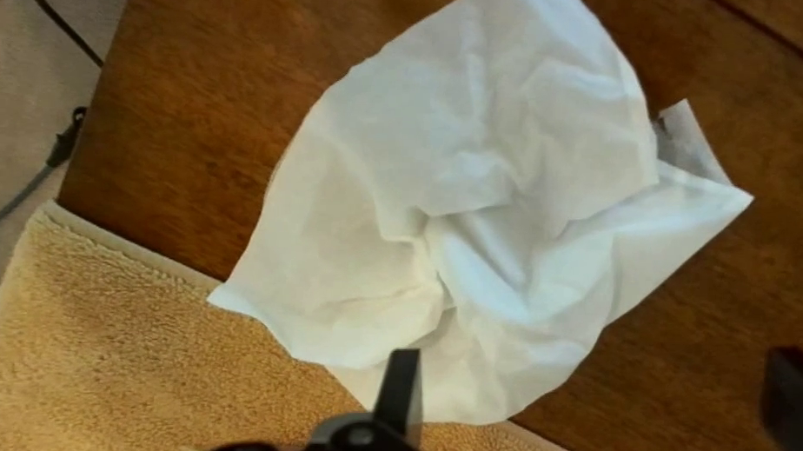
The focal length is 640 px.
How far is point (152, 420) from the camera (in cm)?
28.0
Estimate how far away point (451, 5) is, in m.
0.20
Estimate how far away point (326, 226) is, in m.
0.23
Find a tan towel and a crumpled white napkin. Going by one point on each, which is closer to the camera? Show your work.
Tan towel: pixel (116, 375), depth ≈ 27.4 cm
Crumpled white napkin: pixel (481, 220), depth ≈ 20.8 cm
Compare the depths: 20.8 < 27.4
Answer: crumpled white napkin
